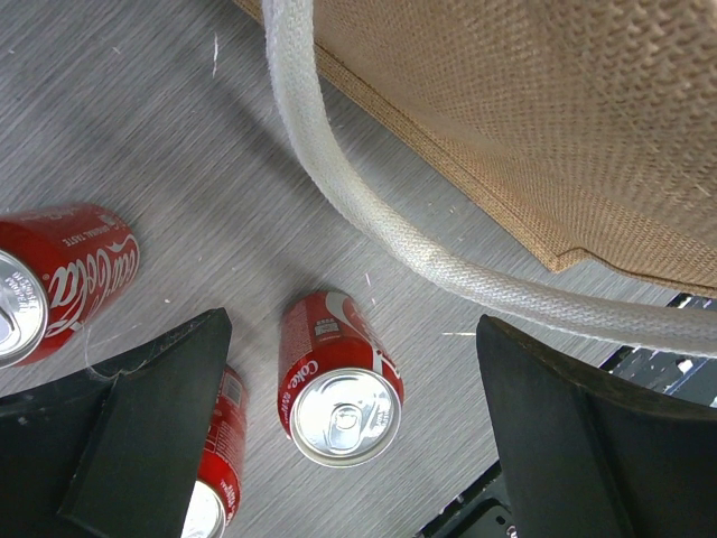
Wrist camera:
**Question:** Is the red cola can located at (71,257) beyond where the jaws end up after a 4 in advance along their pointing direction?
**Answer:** nope

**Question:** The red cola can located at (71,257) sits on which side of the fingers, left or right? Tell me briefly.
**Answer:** Easy: left.

